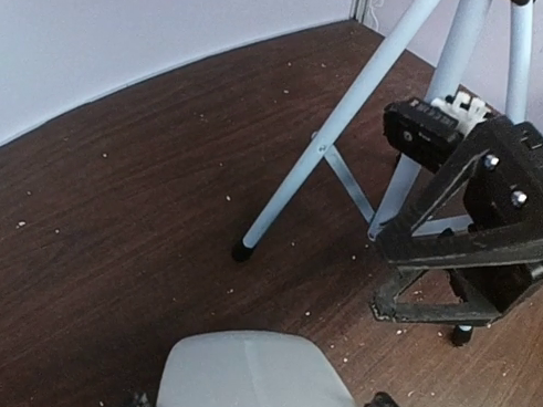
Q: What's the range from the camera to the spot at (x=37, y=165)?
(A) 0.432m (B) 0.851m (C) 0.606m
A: A
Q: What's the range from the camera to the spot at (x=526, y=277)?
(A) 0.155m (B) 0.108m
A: A
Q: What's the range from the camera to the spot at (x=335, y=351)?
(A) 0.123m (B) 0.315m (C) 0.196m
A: B
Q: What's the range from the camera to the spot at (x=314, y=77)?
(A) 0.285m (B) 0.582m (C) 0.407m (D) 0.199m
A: B
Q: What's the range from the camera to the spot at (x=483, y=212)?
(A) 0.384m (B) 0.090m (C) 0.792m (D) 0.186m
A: D
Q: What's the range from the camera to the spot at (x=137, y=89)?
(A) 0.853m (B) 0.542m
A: B
